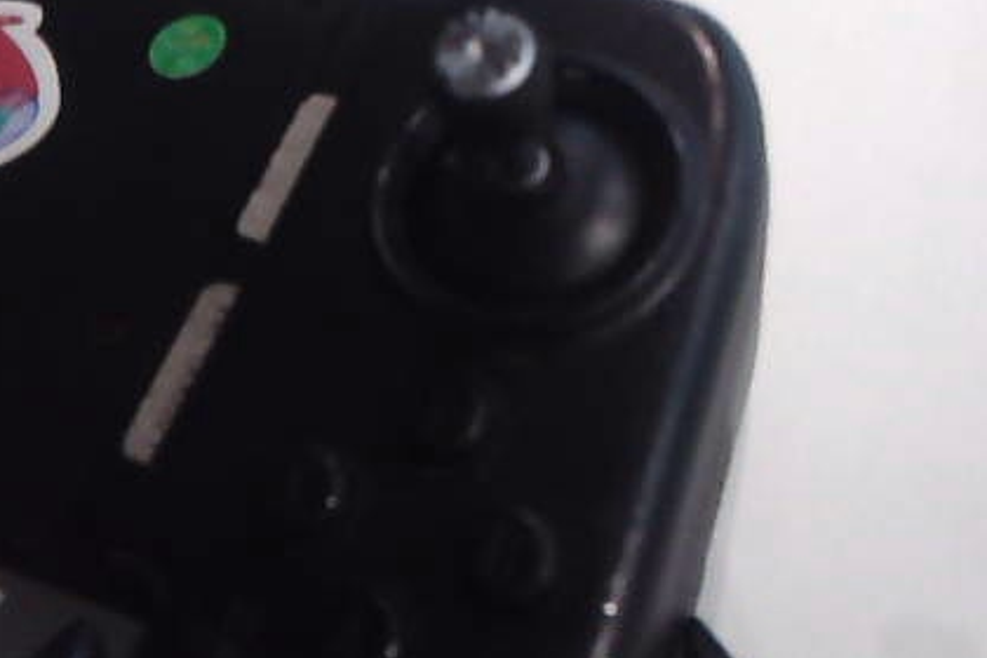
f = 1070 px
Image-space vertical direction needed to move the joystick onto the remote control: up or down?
down
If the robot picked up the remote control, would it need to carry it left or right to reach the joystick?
right
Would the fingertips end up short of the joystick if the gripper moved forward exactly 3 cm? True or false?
false
